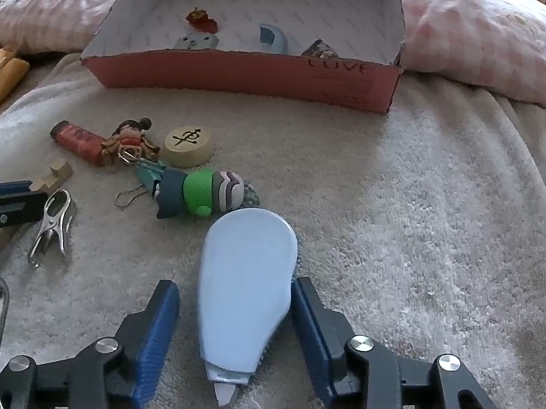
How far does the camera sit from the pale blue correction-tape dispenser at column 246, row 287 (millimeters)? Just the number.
114
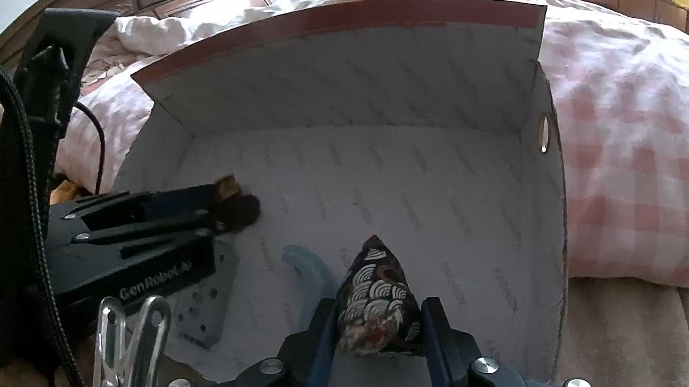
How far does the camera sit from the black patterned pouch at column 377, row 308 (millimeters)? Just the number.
106
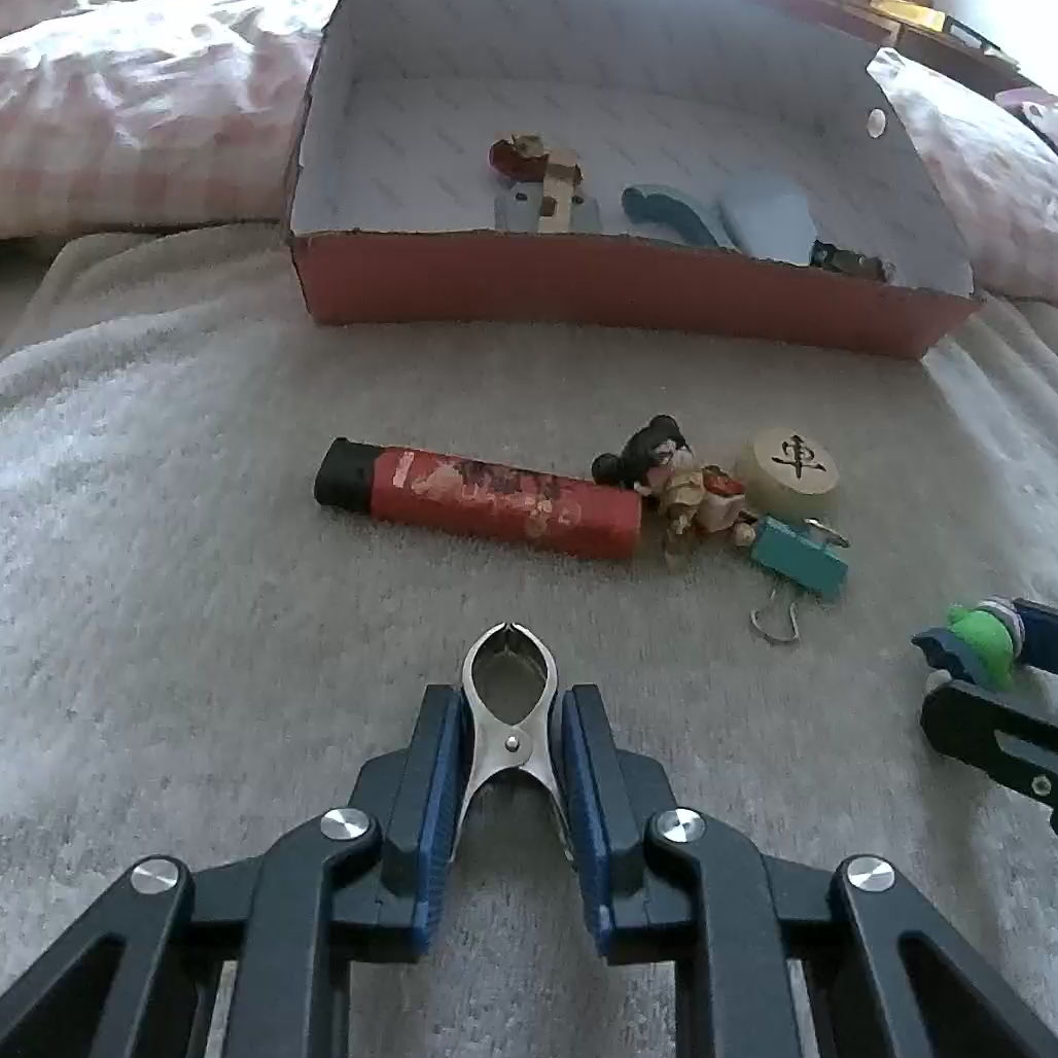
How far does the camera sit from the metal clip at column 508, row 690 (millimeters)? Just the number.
135
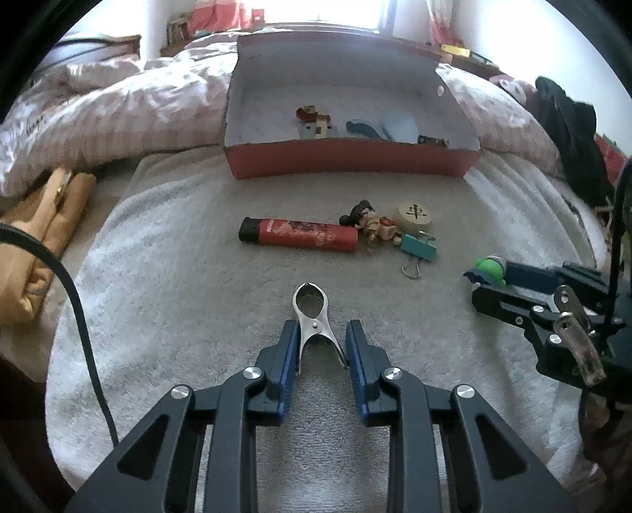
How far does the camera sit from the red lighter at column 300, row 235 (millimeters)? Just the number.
160
